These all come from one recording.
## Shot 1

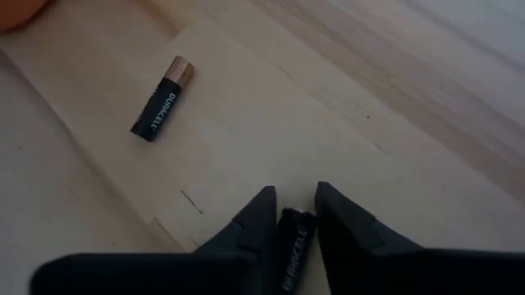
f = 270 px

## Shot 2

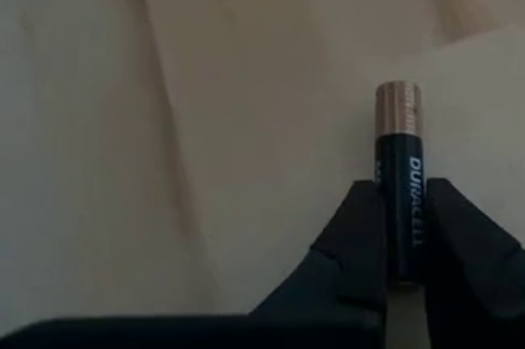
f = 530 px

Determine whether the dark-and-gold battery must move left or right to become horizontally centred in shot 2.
Left
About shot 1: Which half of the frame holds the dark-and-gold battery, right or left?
Left
